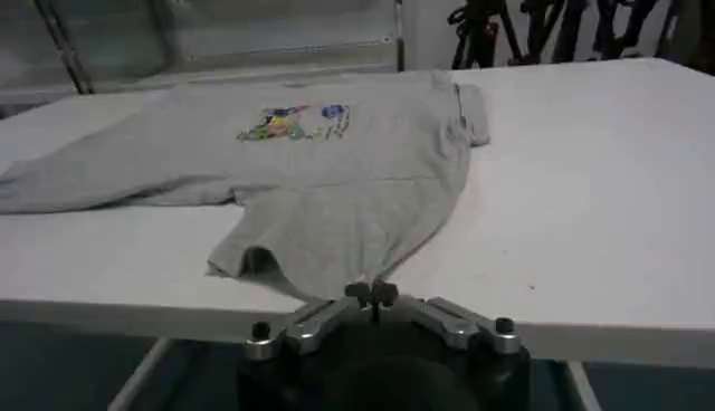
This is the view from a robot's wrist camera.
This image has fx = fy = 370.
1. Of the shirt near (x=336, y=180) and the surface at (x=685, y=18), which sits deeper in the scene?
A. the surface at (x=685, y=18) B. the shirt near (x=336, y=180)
A
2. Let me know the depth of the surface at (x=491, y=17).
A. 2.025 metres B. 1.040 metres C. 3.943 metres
B
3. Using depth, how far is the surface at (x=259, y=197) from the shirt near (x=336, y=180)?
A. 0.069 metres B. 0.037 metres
A
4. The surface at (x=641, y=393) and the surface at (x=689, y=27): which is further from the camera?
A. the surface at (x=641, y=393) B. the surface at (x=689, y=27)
B
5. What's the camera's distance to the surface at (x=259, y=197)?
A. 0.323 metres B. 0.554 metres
A
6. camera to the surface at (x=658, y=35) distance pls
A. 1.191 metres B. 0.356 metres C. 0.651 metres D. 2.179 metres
A
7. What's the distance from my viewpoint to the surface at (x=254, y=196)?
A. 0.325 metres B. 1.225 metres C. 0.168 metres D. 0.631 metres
A
